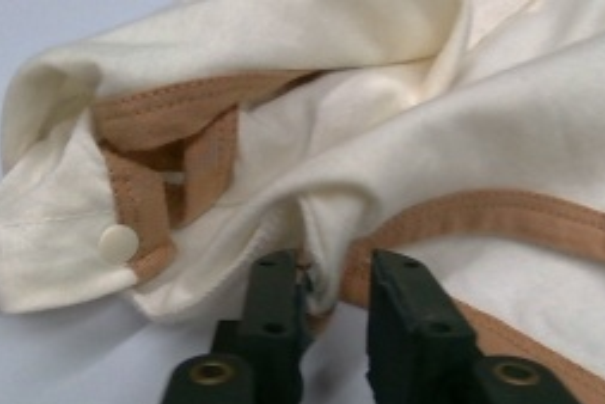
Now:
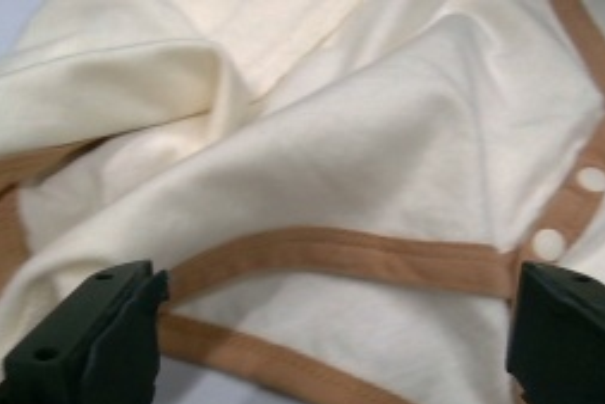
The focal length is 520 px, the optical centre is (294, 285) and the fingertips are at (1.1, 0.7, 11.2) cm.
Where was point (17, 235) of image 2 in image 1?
[230, 159]
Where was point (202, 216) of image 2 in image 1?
[447, 160]
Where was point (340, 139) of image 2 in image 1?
[598, 99]
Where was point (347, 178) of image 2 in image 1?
[590, 143]
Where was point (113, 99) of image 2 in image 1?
[345, 30]
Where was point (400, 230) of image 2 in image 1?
out of view
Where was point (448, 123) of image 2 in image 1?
out of view
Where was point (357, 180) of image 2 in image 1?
[597, 148]
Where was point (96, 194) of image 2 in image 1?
[309, 129]
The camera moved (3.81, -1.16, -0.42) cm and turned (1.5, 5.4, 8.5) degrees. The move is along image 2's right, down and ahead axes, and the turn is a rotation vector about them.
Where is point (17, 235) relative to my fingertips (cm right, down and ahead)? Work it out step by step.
Match in image 1: (230, 159)
Lens distortion: small
Without the rotation = (230, 159) rotated by (-1.5, -5.4, -8.5) degrees = (163, 186)
Parallax in x = 163 - 17 = 146 px
Pixels from centre = 163 - 294 = -131 px
Depth = (focal length * move right - pixels from centre * move ahead) / parallax = (520 * 3.81 - (-131) * (-0.42)) / 146 = (1981.2 - 55.02) / 146 = 1926.18 / 146 = 13.2 cm
Right of the camera = (x - centre x) * depth / focal length = (17 - 294) * 13.2 / 520 = -7.0 cm
Down from the camera = (y - centre y) * depth / focal length = (235 - 285) * 13.2 / 520 = -1.3 cm
Offset = (right, down, depth) - fingertips = (-7.0, -1.3, 13.2) - (1.1, 0.7, 11.2) = (-8.1, -2.0, 2.0) cm
Between the fingers? no
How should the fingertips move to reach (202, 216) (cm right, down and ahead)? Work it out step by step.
Match in image 1: (447, 160)
Lens distortion: small
Without the rotation = (447, 160) rotated by (-1.5, -5.4, -8.5) degrees = (376, 160)
Parallax in x = 376 - 202 = 174 px
Pixels from centre = 376 - 294 = 82 px
Depth = (focal length * move right - pixels from centre * move ahead) / parallax = (520 * 3.81 - 82 * (-0.42)) / 174 = (1981.2 - (-34.44)) / 174 = 2015.64 / 174 = 11.6 cm
Right of the camera = (x - centre x) * depth / focal length = (202 - 294) * 11.6 / 520 = -2.1 cm
Down from the camera = (y - centre y) * depth / focal length = (216 - 285) * 11.6 / 520 = -1.5 cm
Offset = (right, down, depth) - fingertips = (-2.1, -1.5, 11.6) - (1.1, 0.7, 11.2) = (-3.2, -2.2, 0.4) cm
Between the fingers? no
